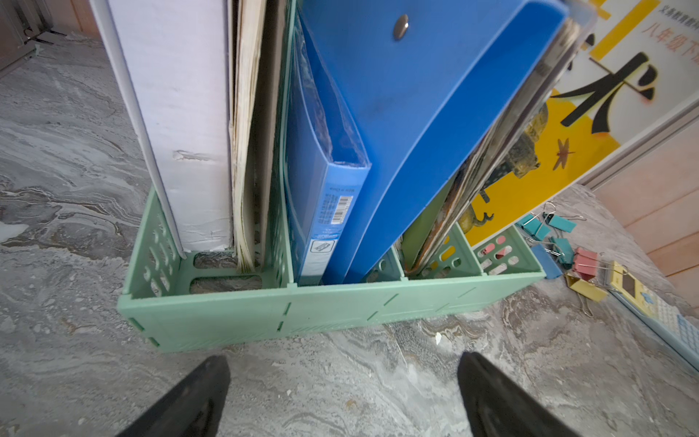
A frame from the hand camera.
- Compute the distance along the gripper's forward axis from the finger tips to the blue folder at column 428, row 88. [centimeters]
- Approx. 3 centimeters.
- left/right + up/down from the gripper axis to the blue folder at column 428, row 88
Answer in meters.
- Move 0.03 meters to the right and 0.09 meters up.
